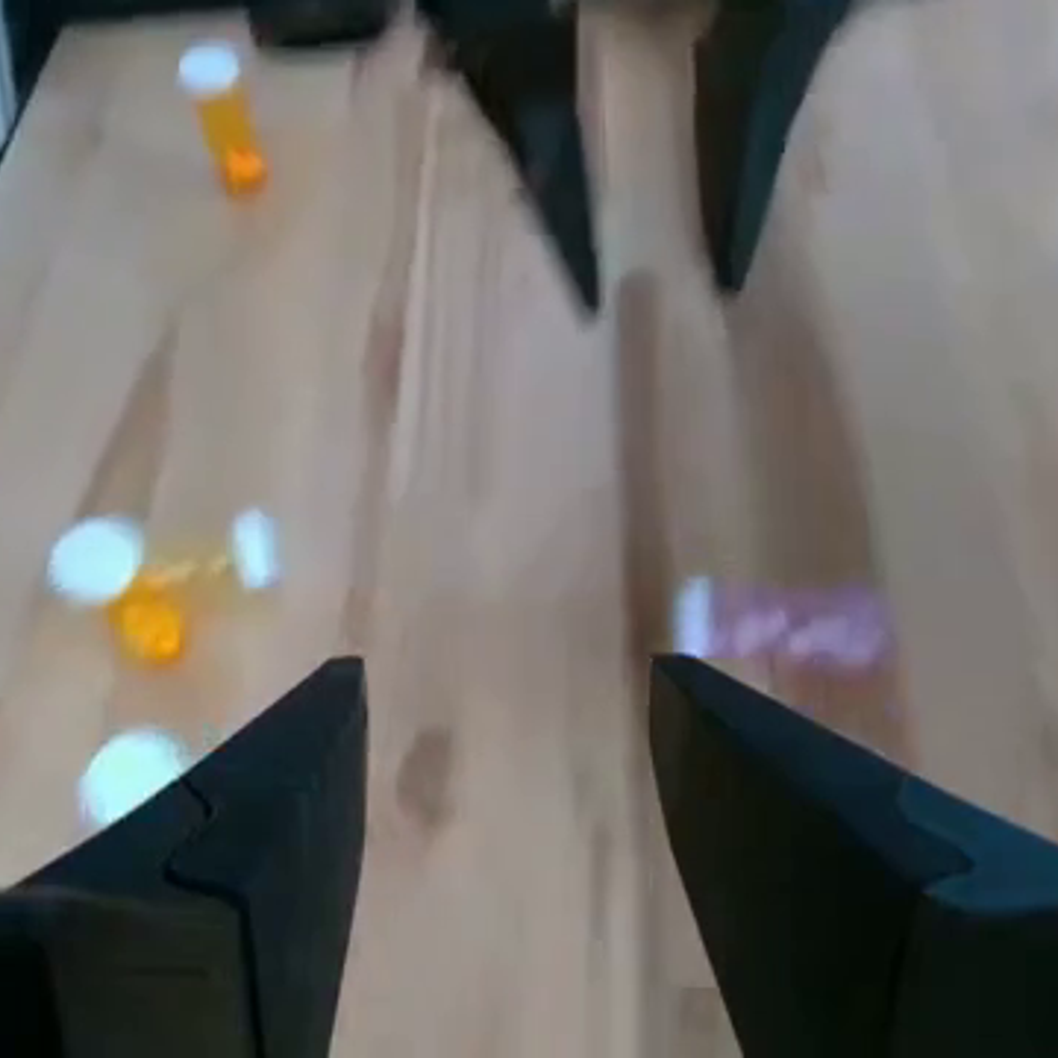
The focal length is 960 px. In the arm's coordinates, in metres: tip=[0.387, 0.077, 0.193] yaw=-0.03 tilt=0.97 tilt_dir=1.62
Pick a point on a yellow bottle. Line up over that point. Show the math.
Yellow bottle: pixel (210, 63)
Going straight down, the gripper lands at: (547, 985)
Offset right in the image ≈ -0.125 m
Offset up in the image ≈ 0.366 m
Image right, in the arm's axes = (cos(yaw), sin(yaw)) = (cos(-0.03), sin(-0.03)) = (1.000, -0.030)
Image up, in the arm's axes = (-sin(yaw), cos(yaw)) = (0.030, 1.000)
Move = offset right * image right + offset up * image up = -0.125 * (1.000, -0.030) + 0.366 * (0.030, 1.000) = (-0.114, 0.370) m
New position = tip + move = (0.387, 0.077) + (-0.114, 0.370) = (0.273, 0.447) m
Distance to move = sqrt((-0.114)^2 + 0.370^2) = 0.387 m
Lined up before moving (within 0.02 m)? 0.387 >= 0.02, so no
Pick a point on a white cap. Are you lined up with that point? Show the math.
White cap: pixel (98, 553)
Going straight down, the gripper lands at: (547, 985)
Offset right in the image ≈ -0.128 m
Offset up in the image ≈ 0.112 m
Image right, in the arm's axes = (cos(yaw), sin(yaw)) = (cos(-0.03), sin(-0.03)) = (1.000, -0.030)
Image up, in the arm's axes = (-sin(yaw), cos(yaw)) = (0.030, 1.000)
Move = offset right * image right + offset up * image up = -0.128 * (1.000, -0.030) + 0.112 * (0.030, 1.000) = (-0.125, 0.116) m
New position = tip + move = (0.387, 0.077) + (-0.125, 0.116) = (0.262, 0.193) m
Distance to move = sqrt((-0.125)^2 + 0.116^2) = 0.171 m
Lined up (within 0.02 m)? 0.171 >= 0.02, so no
